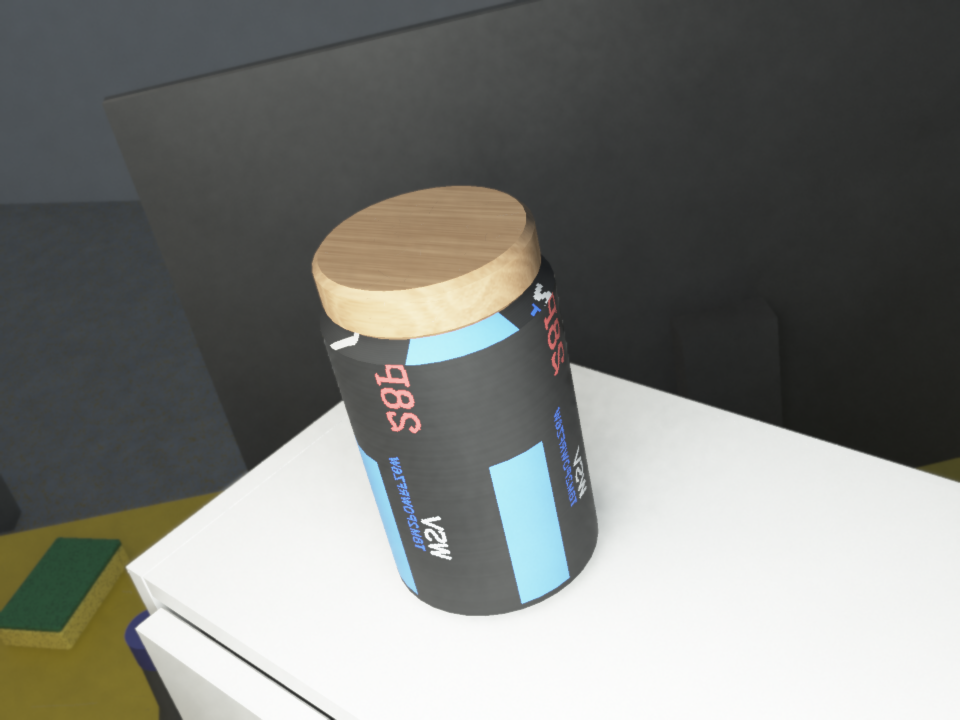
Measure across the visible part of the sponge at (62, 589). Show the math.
Real size ≈ 10.7 cm
Edges: (25, 645), (97, 538)
Size in the image = √((97 − 25)² + (645 − 538)²) = 129 px
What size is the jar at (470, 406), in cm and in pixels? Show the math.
Real size ≈ 13.1 cm
Edges: (402, 194), (534, 604)
Size in the image = √((534 − 402)² + (604 − 194)²) = 431 px
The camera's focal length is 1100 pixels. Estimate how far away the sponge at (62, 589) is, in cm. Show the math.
Distance = focal length × real size / size in the image = 1100 × 10.7 / 129 = 91.2 cm
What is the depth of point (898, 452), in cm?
72.2
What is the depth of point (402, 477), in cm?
31.6
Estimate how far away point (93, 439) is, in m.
2.762
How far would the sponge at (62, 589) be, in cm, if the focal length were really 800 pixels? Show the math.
Distance = focal length × real size / size in the image = 800 × 10.7 / 129 = 66.4 cm
